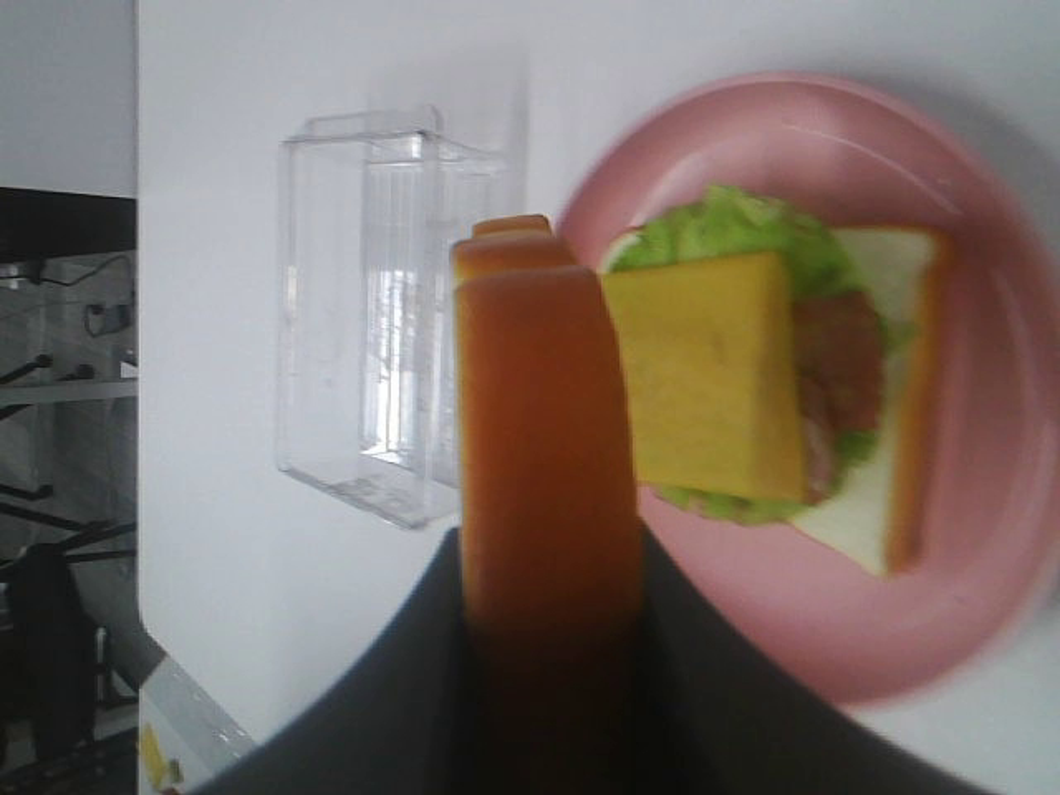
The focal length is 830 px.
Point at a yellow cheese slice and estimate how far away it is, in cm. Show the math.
Position in the image: (704, 323)
Edges: (692, 262), (717, 492)
Size in pixels = √((717 − 692)² + (492 − 262)²) = 231 px
Actual size ≈ 7.9 cm
Distance = focal length × actual size ÷ size in pixels = 830 × 7.9 ÷ 231 = 28.4 cm
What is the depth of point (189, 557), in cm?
68.0
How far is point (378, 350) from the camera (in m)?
0.48
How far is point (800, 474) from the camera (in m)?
0.26
